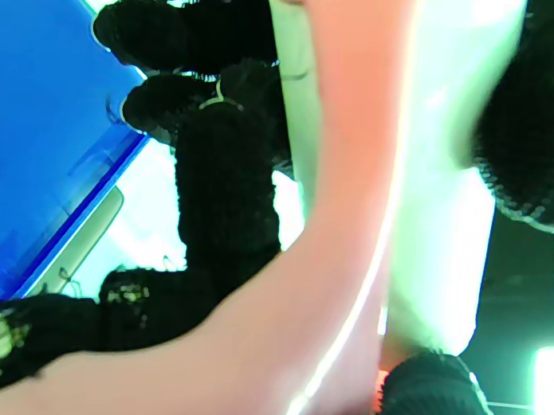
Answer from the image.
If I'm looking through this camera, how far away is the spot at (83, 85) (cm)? 25.9
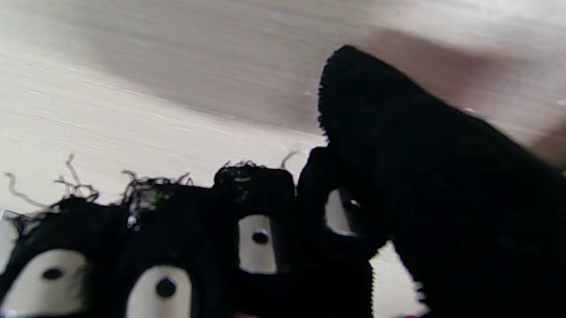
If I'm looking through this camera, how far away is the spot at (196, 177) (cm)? 18.9
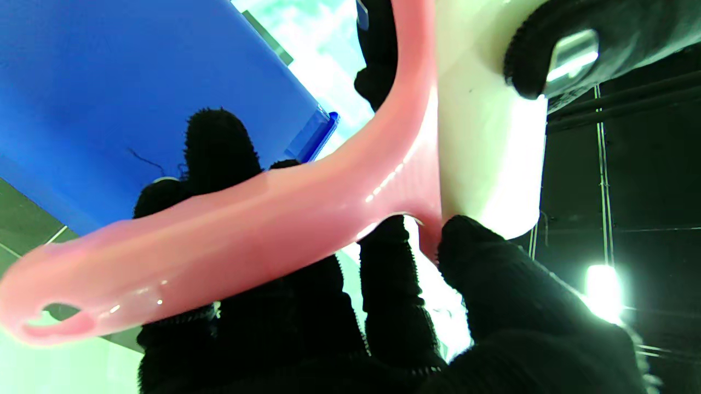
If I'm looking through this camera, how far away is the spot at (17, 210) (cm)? 33.9
